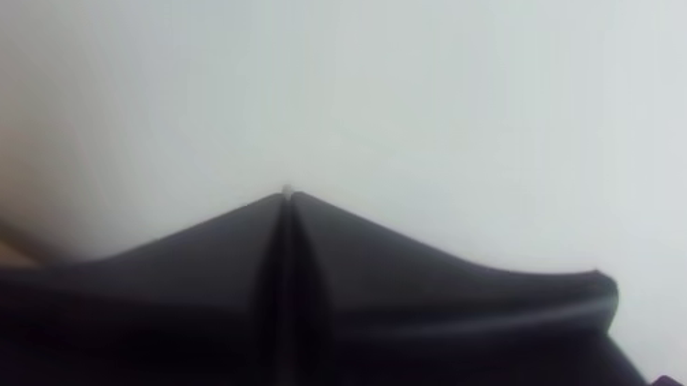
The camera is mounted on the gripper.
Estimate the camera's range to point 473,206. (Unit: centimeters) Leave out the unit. 53.3
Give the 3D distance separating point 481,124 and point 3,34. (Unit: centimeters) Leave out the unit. 70.1
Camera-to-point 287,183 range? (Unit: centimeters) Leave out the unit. 56.6
